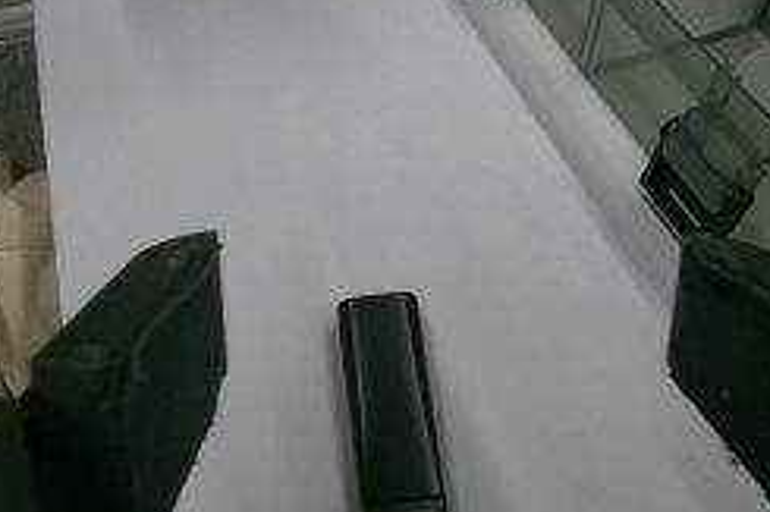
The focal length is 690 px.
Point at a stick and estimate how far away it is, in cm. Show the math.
Location: (397, 438)
Opposite edges: (356, 451), (434, 442)
Span in the image = sqrt((434 - 356)^2 + (451 - 442)^2) = 79 px
Actual span: about 1.6 cm
Depth = focal length * actual span / span in the image = 690 * 1.6 / 79 = 14.0 cm
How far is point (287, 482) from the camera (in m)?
0.141
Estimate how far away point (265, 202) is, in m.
0.182
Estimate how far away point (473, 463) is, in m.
0.143
